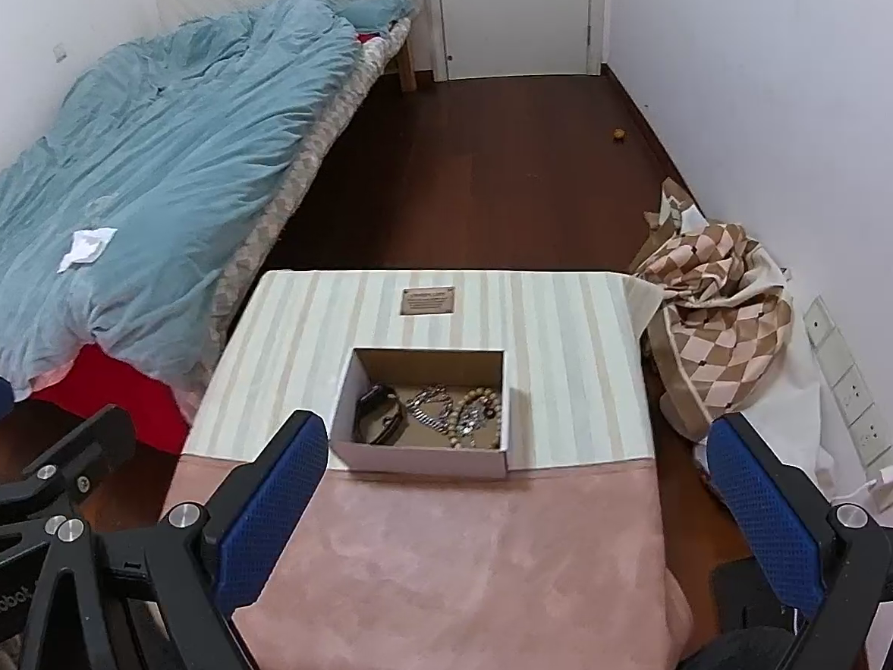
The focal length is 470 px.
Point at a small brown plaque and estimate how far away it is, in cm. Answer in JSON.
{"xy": [416, 299], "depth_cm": 65.2}
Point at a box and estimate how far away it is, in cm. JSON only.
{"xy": [420, 454], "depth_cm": 42.4}
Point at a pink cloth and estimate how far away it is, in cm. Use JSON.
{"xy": [521, 611], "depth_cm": 36.1}
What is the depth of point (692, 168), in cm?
145.4
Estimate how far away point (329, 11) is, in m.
1.449
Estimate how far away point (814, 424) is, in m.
0.731
